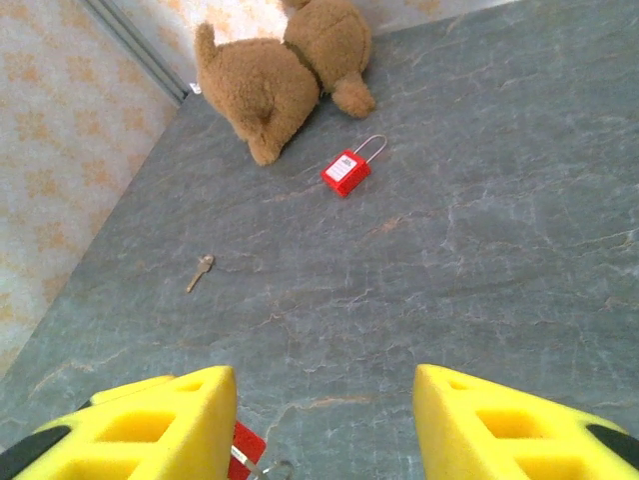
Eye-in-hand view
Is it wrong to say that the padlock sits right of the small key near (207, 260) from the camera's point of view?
No.

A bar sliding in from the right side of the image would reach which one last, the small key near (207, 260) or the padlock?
The small key.

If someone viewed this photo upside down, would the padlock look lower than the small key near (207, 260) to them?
Yes.

